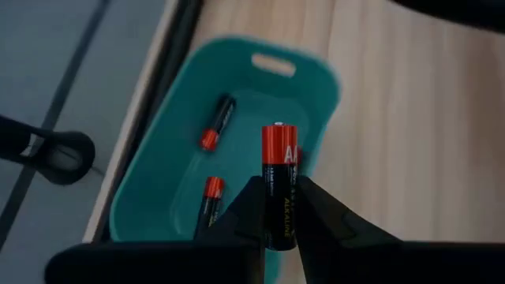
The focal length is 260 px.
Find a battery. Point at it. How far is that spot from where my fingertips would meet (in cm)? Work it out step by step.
Where the fingertips would meet: at (277, 189), depth ~ 11.0 cm
Battery: at (279, 147), depth ~ 9.3 cm
Forward = object depth - fingertip depth = 9.3 - 11.0 = -1.7 cm
Right of the fingertips ~ -0.1 cm
Down from the fingertips ~ -1.8 cm
Total distance = sqrt(forward**2 + right**2 + down**2) = sqrt((-1.7)**2 + (-0.1)**2 + (-1.8)**2) = 2.5 cm
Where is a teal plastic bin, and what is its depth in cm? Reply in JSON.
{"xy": [281, 94], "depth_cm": 20.6}
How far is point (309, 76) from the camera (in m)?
0.17
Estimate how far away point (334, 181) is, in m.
0.19
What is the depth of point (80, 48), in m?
1.27
